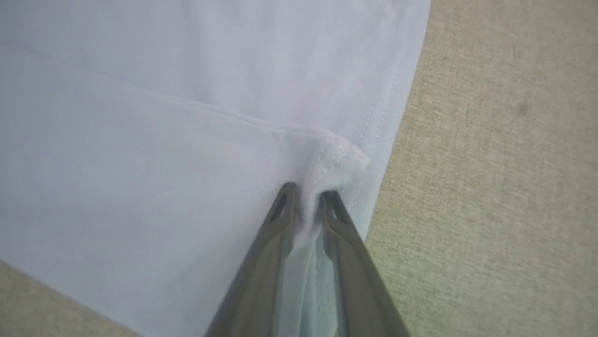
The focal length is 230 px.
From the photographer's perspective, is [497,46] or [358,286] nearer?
[358,286]

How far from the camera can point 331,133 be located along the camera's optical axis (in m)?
0.108

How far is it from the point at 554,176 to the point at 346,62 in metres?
0.123

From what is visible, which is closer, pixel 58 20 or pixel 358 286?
pixel 358 286

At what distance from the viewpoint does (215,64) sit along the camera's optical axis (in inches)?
4.72

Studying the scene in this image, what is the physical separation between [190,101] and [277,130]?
0.046 meters

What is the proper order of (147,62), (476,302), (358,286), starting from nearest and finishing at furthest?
1. (358,286)
2. (476,302)
3. (147,62)

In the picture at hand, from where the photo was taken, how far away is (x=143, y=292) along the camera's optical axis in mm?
100

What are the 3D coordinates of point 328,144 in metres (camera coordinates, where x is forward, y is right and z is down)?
(0.103, 0.013, -0.010)

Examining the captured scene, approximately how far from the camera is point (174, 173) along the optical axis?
0.107 meters

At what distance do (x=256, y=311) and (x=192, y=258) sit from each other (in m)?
0.060

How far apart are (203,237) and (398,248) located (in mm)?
87

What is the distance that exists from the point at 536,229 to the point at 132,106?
8.14 inches

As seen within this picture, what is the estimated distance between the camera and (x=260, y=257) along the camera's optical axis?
2.62 inches

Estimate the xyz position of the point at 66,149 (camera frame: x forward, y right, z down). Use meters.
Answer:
(0.110, -0.116, -0.009)

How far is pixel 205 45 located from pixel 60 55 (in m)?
0.084

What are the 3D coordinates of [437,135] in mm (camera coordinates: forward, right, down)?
(116, 70, -16)

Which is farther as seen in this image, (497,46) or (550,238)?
(497,46)

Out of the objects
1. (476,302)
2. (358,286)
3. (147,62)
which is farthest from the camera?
(147,62)

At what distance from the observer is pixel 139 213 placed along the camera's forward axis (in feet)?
0.341

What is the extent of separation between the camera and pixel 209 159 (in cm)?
10.7

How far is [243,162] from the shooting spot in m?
0.107

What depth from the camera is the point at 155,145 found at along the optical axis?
0.109 metres
